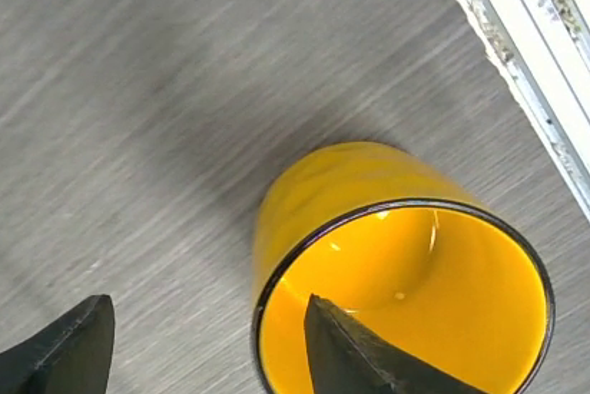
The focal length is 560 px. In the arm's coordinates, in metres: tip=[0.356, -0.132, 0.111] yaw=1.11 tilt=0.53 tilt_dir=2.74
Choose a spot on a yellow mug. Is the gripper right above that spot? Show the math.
Yellow mug: at (416, 228)
Going straight down, the gripper lands at: (218, 208)
Gap right in the image: about 0.083 m
Gap up in the image: about -0.007 m
Image right, in the arm's axes = (cos(yaw), sin(yaw)) = (cos(1.11), sin(1.11)) = (0.445, 0.896)
Image up, in the arm's axes = (-sin(yaw), cos(yaw)) = (-0.896, 0.445)
Move = gap right * image right + gap up * image up = 0.083 * (0.445, 0.896) + (-0.007) * (-0.896, 0.445) = (0.043, 0.071) m
New position = tip + move = (0.356, -0.132) + (0.043, 0.071) = (0.399, -0.061) m
Distance to move = sqrt(0.043^2 + 0.071^2) = 0.083 m
Lined up (within 0.02 m)? 0.083 >= 0.02, so no
